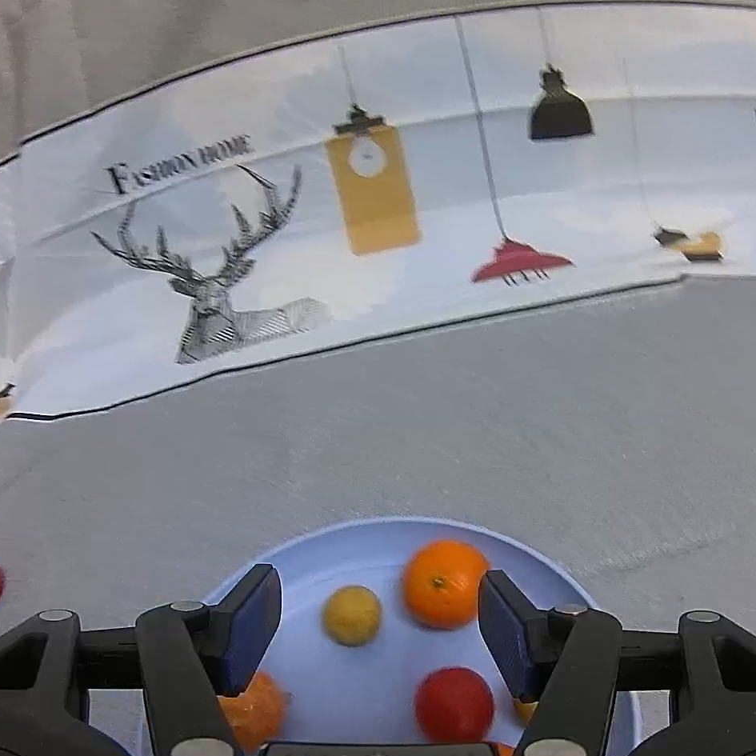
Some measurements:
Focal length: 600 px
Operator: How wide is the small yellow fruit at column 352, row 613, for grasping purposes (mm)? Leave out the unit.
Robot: 26
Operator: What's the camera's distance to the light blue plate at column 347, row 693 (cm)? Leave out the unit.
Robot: 24.2
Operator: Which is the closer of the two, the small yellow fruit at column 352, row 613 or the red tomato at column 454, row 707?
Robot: red tomato
